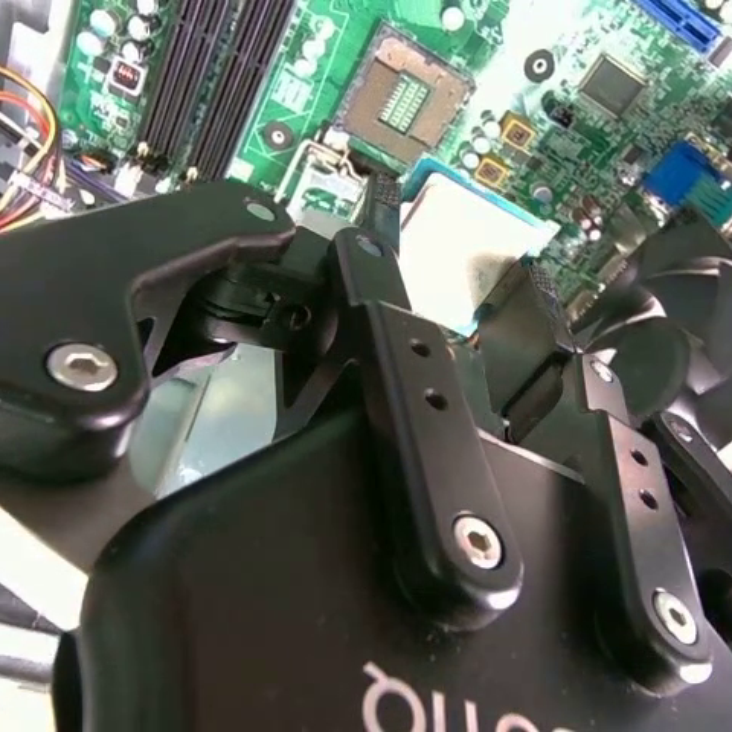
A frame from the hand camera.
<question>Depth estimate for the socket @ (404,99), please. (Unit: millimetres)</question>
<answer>About 234 millimetres.</answer>
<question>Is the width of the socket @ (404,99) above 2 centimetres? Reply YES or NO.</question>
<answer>YES.</answer>
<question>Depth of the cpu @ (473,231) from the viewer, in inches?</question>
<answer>5.9 inches or so.</answer>
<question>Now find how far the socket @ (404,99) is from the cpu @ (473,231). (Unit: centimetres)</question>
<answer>It comes to 11.1 centimetres.</answer>
